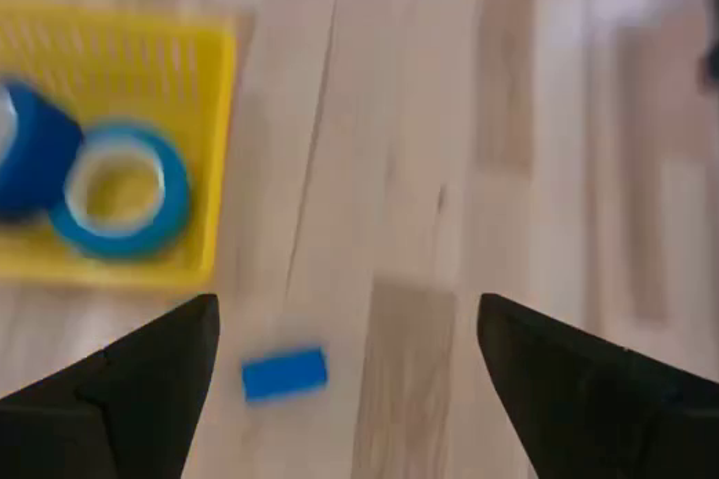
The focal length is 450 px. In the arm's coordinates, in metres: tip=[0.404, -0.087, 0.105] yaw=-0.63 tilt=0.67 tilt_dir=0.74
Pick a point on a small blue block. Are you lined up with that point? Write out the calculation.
Small blue block: pixel (284, 373)
Going straight down, the gripper lands at: (296, 344)
Gap right in the picture ≈ -0.007 m
Gap up in the picture ≈ -0.014 m
Picture right, in the arm's axes = (cos(yaw), sin(yaw)) = (cos(-0.63), sin(-0.63)) = (0.808, -0.589)
Picture up, in the arm's axes = (-sin(yaw), cos(yaw)) = (0.589, 0.808)
Move = gap right × picture right + gap up × picture up = -0.007 × (0.808, -0.589) + (-0.014) × (0.589, 0.808) = (-0.014, -0.007) m
Target = tip + move = (0.404, -0.087) + (-0.014, -0.007) = (0.390, -0.094) m
Length of the move = √((-0.014)² + (-0.007)²) = 0.016 m
Lined up (within 0.02 m)? 0.016 < 0.02, so yes
